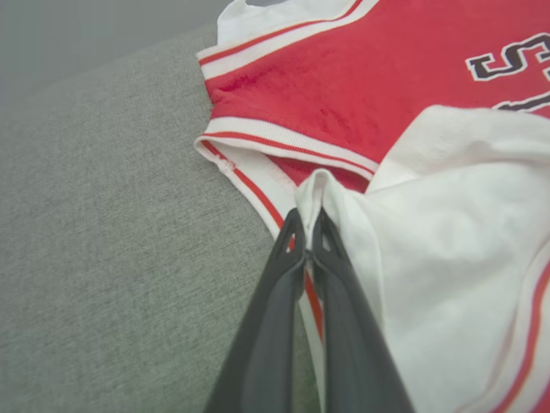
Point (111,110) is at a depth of 19.6 centimeters.
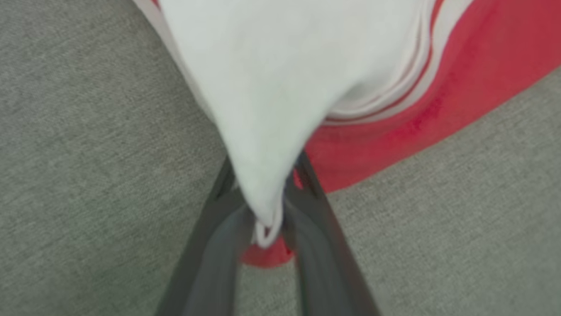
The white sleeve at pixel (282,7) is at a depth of 10.9 centimeters.
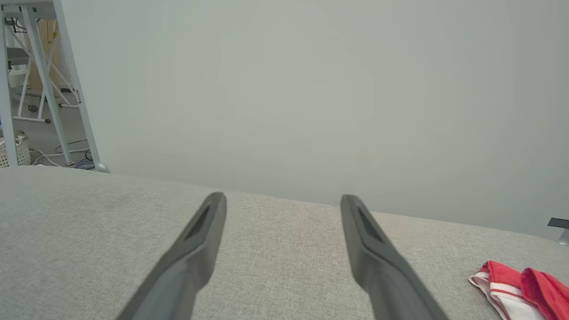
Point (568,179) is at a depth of 55.4 centimeters.
